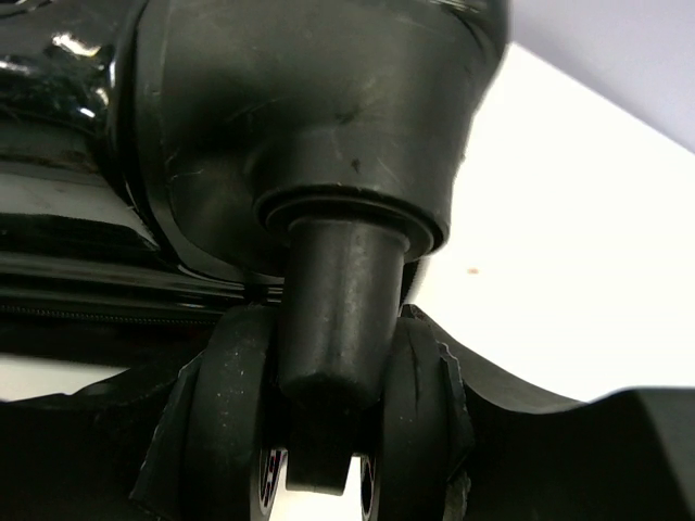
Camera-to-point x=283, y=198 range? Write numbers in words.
Eighty-two millimetres
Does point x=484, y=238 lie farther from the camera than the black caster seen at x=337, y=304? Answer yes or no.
Yes
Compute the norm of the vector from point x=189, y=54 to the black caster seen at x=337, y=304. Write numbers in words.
Fifty-four millimetres
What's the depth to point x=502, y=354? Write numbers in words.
Three hundred eleven millimetres
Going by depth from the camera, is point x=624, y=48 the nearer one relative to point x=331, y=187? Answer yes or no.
No
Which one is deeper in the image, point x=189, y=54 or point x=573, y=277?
Point x=573, y=277
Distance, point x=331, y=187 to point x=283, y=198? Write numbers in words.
Eleven millimetres
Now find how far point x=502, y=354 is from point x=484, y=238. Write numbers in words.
Eighty-nine millimetres
